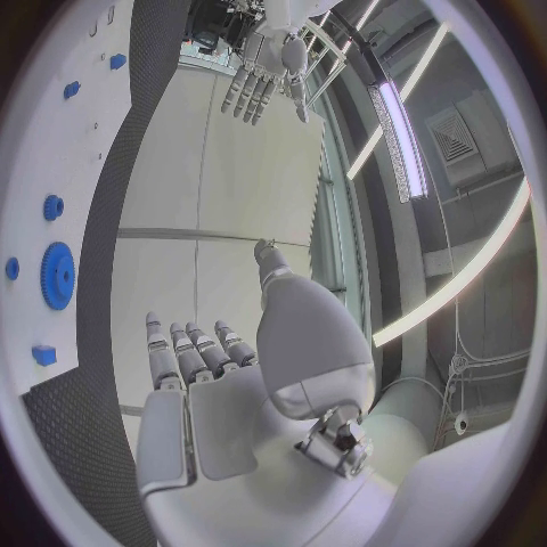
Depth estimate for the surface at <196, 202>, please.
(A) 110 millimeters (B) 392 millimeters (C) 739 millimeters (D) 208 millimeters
C

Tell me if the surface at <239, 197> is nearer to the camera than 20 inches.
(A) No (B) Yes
A

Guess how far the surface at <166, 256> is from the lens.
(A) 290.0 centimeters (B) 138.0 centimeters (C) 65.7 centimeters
C

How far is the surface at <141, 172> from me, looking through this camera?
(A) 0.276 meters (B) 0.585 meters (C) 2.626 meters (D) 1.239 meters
B

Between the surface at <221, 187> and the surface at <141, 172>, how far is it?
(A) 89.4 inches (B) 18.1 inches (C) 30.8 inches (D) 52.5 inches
B

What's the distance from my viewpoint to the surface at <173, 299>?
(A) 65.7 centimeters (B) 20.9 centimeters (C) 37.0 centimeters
A

